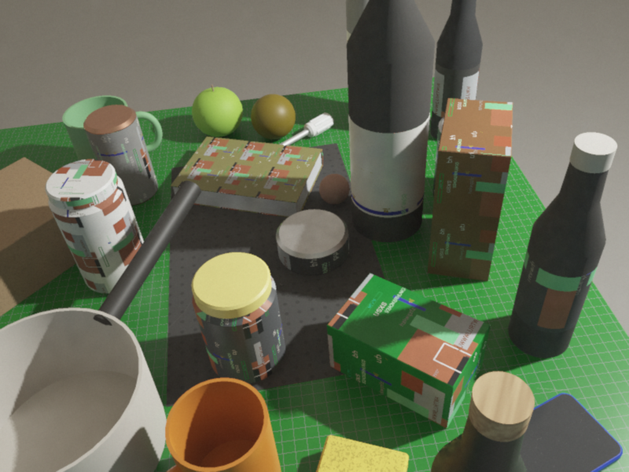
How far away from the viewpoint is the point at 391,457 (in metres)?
0.49

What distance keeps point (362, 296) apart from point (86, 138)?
17.90 inches

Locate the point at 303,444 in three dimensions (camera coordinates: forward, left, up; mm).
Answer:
(533, 10, -188)

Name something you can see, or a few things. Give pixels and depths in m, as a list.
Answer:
- box (469, 186): 0.582 m
- book (252, 175): 0.792 m
- can (313, 242): 0.676 m

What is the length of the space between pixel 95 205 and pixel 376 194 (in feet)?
0.99

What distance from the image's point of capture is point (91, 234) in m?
0.62

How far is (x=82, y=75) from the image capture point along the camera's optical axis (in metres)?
2.63

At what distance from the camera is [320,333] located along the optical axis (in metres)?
0.62

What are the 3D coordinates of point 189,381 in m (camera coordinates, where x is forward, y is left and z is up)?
(0.590, 0.125, -0.145)

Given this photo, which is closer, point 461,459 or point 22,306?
point 461,459

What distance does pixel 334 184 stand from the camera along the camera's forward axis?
75.1 centimetres

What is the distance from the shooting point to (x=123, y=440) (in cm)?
46.5

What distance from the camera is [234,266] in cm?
54.4

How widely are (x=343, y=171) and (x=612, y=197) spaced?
1.29m

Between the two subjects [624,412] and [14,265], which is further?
[14,265]

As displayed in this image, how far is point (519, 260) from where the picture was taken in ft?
2.24

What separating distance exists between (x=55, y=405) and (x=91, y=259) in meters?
0.15

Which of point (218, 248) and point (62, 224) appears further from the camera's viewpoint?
point (218, 248)
